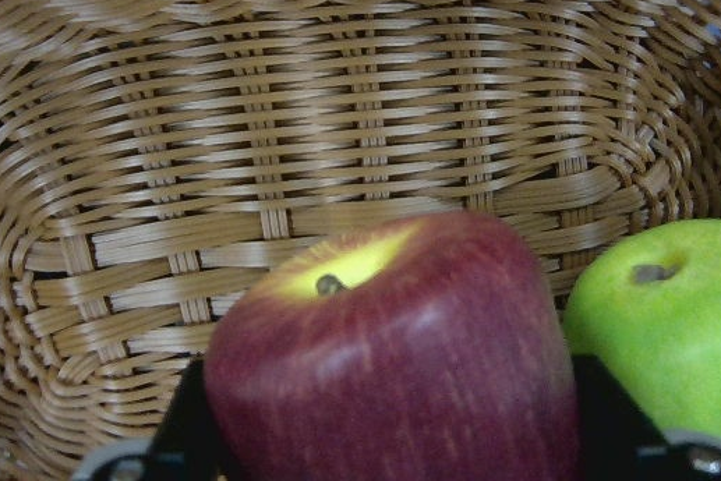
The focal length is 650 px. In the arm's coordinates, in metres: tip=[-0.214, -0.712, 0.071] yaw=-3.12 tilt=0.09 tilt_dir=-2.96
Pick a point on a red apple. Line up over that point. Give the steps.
Red apple: at (384, 384)
Where the gripper would land: (390, 379)
Gap right in the image ≈ -0.008 m
Gap up in the image ≈ 0.019 m
Image right, in the arm's axes = (cos(yaw), sin(yaw)) = (cos(-3.12), sin(-3.12)) = (-1.000, -0.022)
Image up, in the arm's axes = (-sin(yaw), cos(yaw)) = (0.022, -1.000)
Move = gap right × image right + gap up × image up = -0.008 × (-1.000, -0.022) + 0.019 × (0.022, -1.000) = (0.008, -0.019) m
Target = tip + move = (-0.214, -0.712) + (0.008, -0.019) = (-0.206, -0.731) m
Distance to move = √(0.008² + (-0.019)²) = 0.021 m
Lined up before moving (within 0.02 m)? 0.021 ≥ 0.02, so no
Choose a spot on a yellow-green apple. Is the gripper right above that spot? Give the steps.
Yellow-green apple: at (689, 329)
Where the gripper would land: (390, 379)
Gap right in the image ≈ 0.075 m
Gap up in the image ≈ 0.008 m
Image right, in the arm's axes = (cos(yaw), sin(yaw)) = (cos(-3.12), sin(-3.12)) = (-1.000, -0.022)
Image up, in the arm's axes = (-sin(yaw), cos(yaw)) = (0.022, -1.000)
Move = gap right × image right + gap up × image up = 0.075 × (-1.000, -0.022) + 0.008 × (0.022, -1.000) = (-0.075, -0.010) m
Target = tip + move = (-0.214, -0.712) + (-0.075, -0.010) = (-0.289, -0.722) m
Distance to move = √((-0.075)² + (-0.010)²) = 0.076 m
Lined up (within 0.02 m)? 0.076 ≥ 0.02, so no
